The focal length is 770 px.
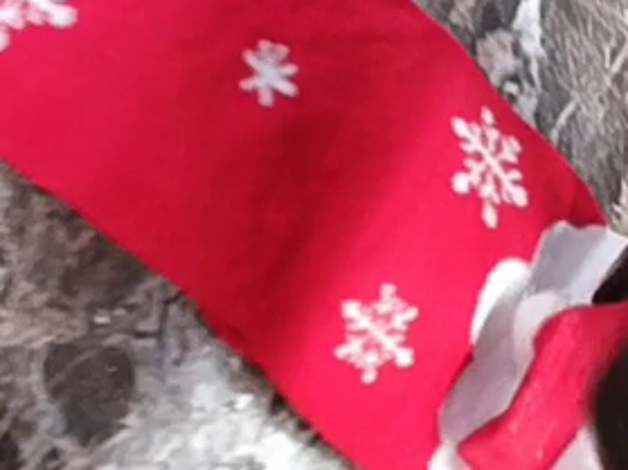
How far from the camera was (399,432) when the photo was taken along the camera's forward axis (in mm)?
133

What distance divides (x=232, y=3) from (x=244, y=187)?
3.4cm

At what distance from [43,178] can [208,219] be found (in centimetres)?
2.8

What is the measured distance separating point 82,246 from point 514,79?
0.327ft

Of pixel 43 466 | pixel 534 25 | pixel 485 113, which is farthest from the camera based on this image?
pixel 534 25

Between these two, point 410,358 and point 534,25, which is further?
point 534,25

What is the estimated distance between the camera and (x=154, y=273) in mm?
128

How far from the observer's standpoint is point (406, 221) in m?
0.132

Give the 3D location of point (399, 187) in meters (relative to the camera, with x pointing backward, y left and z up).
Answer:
(-0.132, -0.015, 0.008)

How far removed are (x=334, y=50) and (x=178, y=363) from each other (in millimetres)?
62

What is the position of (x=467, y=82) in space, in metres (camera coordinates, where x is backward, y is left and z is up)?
(-0.140, -0.028, 0.028)

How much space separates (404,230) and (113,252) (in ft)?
0.162

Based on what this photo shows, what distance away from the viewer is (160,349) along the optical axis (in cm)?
12.6

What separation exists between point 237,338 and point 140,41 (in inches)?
2.12

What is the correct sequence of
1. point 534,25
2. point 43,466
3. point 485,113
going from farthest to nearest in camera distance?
point 534,25, point 485,113, point 43,466

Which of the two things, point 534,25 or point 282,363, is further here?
point 534,25

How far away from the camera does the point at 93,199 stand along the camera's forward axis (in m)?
0.124

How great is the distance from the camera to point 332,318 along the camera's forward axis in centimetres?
12.9

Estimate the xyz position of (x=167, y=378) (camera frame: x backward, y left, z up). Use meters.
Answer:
(-0.126, 0.024, -0.024)

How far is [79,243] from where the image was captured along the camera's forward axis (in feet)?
0.405

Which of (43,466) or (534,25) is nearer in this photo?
(43,466)

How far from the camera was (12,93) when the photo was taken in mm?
120

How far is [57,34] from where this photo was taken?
123 millimetres
